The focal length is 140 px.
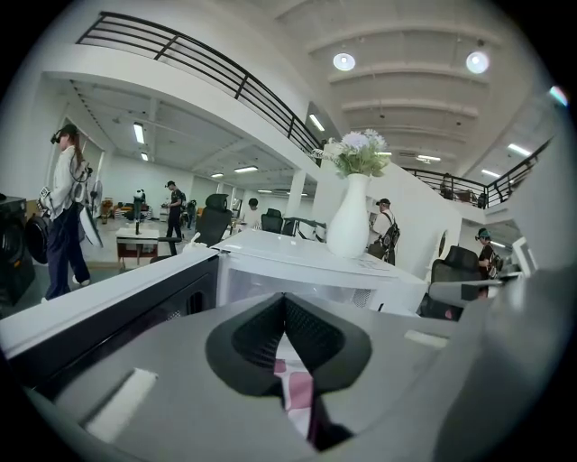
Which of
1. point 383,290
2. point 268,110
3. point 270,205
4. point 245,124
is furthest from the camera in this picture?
point 270,205

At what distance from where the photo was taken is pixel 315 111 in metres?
3.338

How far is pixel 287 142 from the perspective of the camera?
2.683 meters

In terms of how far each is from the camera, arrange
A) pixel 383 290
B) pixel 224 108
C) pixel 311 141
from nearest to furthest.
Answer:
pixel 383 290 < pixel 224 108 < pixel 311 141

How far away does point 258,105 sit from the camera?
2113 millimetres

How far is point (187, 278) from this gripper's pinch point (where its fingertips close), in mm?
111

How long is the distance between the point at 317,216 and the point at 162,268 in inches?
140.52

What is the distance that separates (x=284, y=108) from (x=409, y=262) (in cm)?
458.5

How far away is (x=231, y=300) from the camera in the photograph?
0.210m

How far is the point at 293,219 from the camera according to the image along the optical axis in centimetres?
284.5

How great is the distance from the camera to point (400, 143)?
3.444m

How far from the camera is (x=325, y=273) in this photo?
207mm

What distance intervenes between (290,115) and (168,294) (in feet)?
12.718

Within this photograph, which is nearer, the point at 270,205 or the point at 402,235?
the point at 402,235

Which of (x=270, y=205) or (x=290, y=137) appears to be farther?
(x=270, y=205)

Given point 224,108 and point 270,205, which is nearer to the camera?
point 224,108

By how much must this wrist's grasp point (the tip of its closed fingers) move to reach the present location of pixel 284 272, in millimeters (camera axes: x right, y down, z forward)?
(-10, 12, 93)

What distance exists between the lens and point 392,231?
7.154 feet

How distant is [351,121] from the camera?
3.809 metres

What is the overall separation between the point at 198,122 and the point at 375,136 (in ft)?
9.703

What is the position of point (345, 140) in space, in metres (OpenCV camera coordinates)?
(0.139, -0.206, 0.268)

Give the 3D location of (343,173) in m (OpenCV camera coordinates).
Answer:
(0.148, -0.144, 0.323)

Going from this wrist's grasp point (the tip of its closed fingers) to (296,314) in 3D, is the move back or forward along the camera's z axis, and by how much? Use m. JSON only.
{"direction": "back", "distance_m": 0.026}

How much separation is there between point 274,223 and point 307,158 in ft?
6.624

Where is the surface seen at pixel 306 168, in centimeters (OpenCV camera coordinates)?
(56.3, -161.7, 340.2)

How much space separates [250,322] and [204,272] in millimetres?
120

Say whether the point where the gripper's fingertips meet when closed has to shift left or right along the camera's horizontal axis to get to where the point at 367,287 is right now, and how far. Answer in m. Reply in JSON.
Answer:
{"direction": "right", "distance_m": 0.141}
